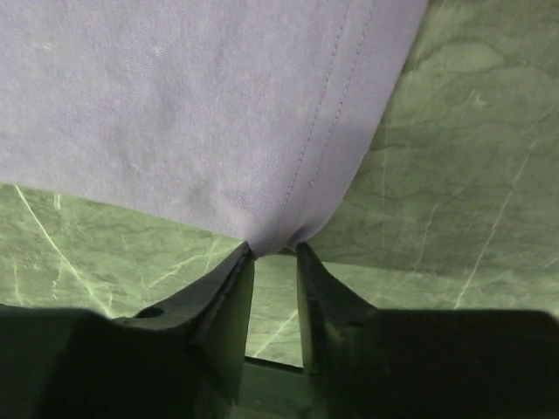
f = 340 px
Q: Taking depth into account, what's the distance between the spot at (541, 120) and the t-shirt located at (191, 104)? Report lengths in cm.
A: Approximately 11 centimeters.
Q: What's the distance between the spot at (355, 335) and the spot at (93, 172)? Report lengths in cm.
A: Approximately 14 centimeters.
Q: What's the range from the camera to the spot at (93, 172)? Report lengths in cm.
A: Approximately 14 centimeters.
